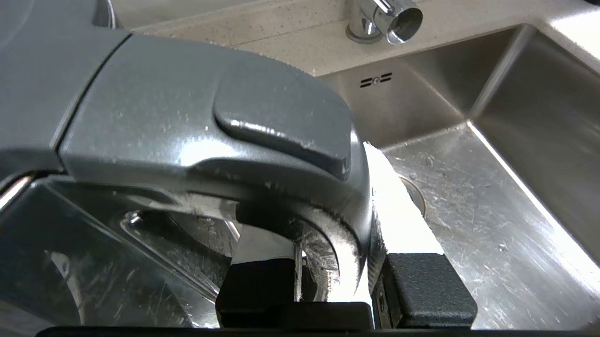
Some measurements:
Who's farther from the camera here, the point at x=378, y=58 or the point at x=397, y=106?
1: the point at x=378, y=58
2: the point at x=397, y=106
2
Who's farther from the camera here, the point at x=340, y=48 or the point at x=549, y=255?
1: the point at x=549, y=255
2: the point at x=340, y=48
1
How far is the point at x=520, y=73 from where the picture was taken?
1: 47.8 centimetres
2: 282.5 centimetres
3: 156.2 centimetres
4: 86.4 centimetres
1
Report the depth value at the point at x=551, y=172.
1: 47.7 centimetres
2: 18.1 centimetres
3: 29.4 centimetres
1
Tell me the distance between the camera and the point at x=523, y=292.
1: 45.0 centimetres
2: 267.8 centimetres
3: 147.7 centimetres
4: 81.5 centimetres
1
